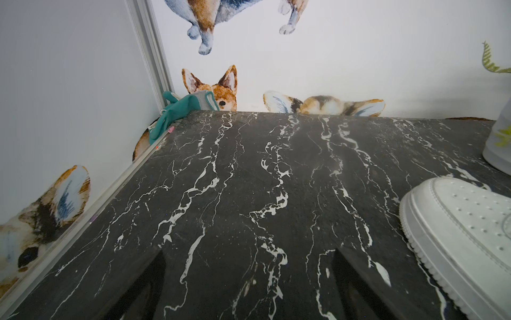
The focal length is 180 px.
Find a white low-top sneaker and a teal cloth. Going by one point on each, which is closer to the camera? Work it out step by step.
White low-top sneaker: at (455, 217), depth ≈ 17.4 cm
Teal cloth: at (178, 109), depth ≈ 43.4 cm
Comparison: 17.4 < 43.4
Closer: white low-top sneaker
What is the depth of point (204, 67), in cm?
43.5
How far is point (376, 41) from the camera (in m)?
0.36
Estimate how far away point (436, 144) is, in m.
0.33
